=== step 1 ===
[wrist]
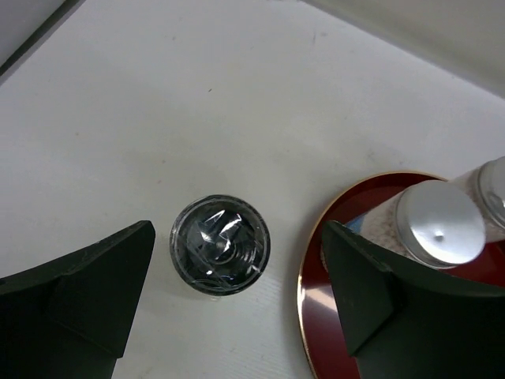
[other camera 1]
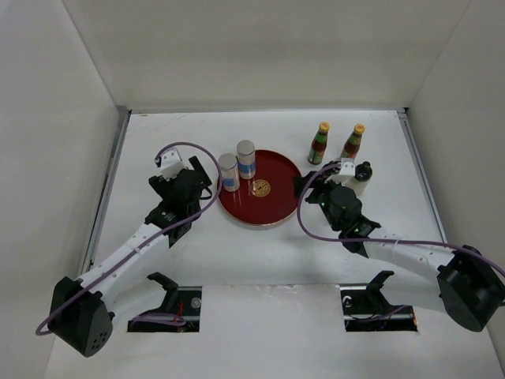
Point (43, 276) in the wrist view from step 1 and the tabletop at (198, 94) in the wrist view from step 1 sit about 33.0 centimetres from each other.
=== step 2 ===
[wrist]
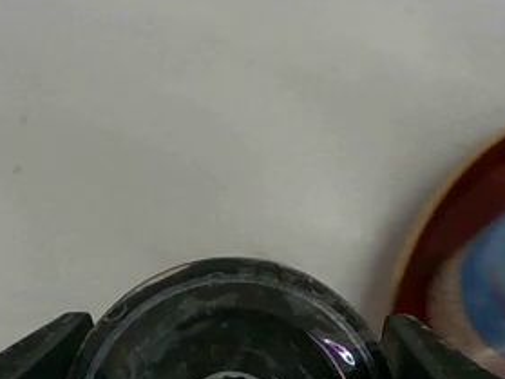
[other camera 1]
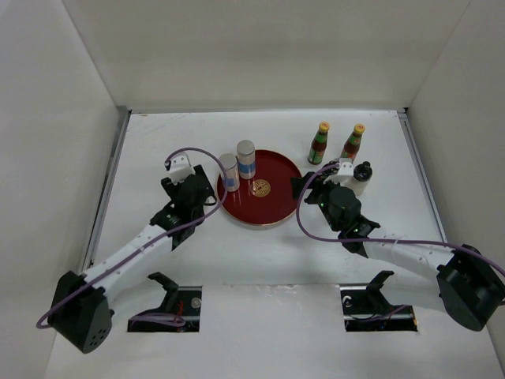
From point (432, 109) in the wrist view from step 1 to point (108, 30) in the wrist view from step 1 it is 45.7 centimetres.
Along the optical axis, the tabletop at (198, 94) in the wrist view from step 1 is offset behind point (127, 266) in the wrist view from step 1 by 25.9 centimetres.
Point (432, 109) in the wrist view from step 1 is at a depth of 44.0 centimetres.
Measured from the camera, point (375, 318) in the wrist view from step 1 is 8.7 centimetres away.
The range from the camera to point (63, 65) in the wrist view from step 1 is 36.1 centimetres.
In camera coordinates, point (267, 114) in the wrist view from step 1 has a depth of 38.6 centimetres.
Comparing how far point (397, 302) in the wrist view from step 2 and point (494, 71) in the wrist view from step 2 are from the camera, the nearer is point (397, 302) in the wrist view from step 2.
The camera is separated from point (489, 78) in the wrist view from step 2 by 36.0 centimetres.
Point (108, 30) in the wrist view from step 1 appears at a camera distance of 39.0 centimetres.
